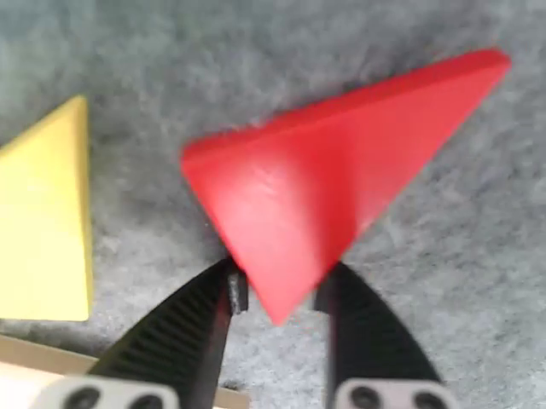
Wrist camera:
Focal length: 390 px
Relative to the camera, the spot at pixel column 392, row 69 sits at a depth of 8.3 cm.
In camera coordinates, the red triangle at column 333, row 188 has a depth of 9.2 cm.
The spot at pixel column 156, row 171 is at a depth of 9.5 cm.
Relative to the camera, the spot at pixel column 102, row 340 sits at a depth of 14.1 cm.
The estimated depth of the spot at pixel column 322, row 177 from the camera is 9.0 cm.
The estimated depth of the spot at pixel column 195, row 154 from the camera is 8.7 cm.
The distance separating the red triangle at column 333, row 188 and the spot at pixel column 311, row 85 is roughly 2.4 cm.
